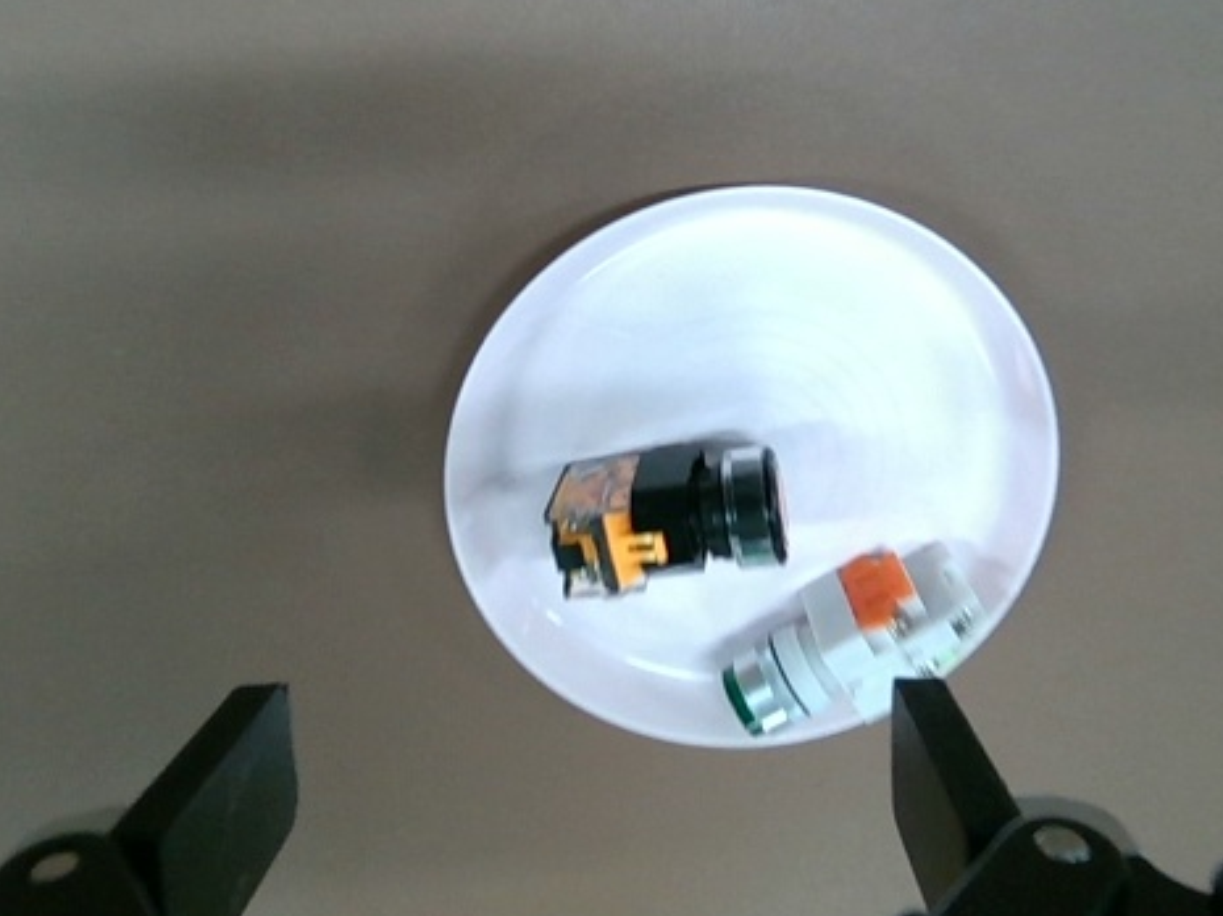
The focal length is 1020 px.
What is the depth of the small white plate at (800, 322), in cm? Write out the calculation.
True size ≈ 18.5 cm
Edges: (493, 630), (1002, 298)
Size in the image = √((1002 - 493)² + (630 - 298)²) = 608 px
Depth = focal length · true size / size in the image = 1020 · 18.5 / 608 = 31.0 cm
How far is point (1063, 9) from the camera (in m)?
0.287
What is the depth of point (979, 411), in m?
0.317
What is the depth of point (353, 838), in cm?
36.0
